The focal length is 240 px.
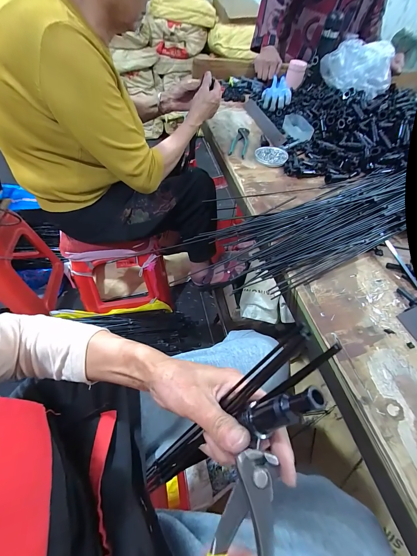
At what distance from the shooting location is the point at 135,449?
1.107 ft

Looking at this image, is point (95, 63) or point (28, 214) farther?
point (28, 214)

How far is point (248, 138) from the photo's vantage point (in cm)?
71.8

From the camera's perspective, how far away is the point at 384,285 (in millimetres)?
436

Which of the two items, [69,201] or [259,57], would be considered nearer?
[69,201]

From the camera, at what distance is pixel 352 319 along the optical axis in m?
0.390

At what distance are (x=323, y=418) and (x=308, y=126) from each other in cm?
102.6

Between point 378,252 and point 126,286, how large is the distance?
1061 millimetres

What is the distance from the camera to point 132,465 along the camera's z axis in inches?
12.93

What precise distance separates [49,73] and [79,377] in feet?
1.688

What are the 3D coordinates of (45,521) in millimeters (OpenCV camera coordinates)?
(-121, 181, 181)

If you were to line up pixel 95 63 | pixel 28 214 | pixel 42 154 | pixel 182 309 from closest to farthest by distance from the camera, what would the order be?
pixel 95 63 → pixel 42 154 → pixel 182 309 → pixel 28 214

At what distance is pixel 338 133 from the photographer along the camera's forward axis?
700 millimetres

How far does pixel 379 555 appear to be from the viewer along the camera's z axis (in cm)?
26.4

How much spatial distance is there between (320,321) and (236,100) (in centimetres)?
88.3

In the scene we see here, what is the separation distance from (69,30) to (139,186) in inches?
11.15

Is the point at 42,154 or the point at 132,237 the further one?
the point at 132,237

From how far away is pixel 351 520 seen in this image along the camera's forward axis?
288mm

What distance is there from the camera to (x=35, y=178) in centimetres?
59.7

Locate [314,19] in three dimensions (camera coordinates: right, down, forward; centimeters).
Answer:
(39.8, -97.1, 91.4)

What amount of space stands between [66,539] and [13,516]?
183 mm

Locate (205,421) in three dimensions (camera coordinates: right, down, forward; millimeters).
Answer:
(-3, 115, 194)

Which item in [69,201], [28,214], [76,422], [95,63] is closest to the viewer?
[76,422]
